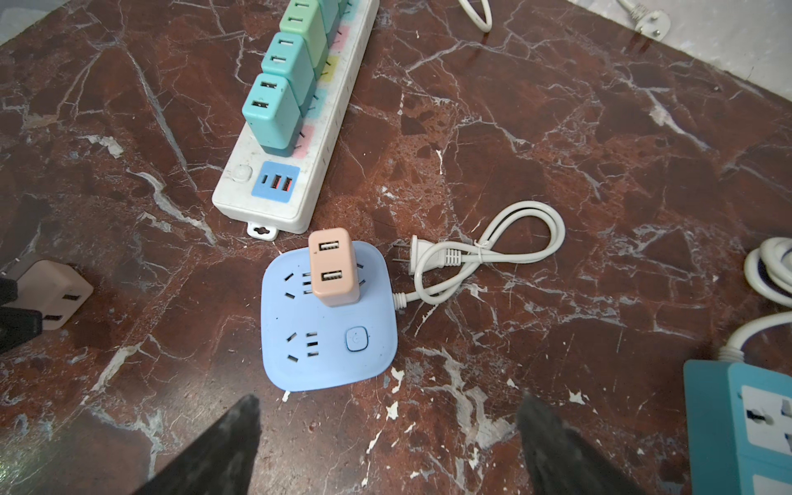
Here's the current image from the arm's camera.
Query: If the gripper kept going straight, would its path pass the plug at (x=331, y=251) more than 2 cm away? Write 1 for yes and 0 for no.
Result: 1
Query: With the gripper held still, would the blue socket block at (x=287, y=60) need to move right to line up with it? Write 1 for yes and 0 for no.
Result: 1
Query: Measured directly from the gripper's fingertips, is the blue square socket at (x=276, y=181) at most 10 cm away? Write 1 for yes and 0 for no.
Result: 0
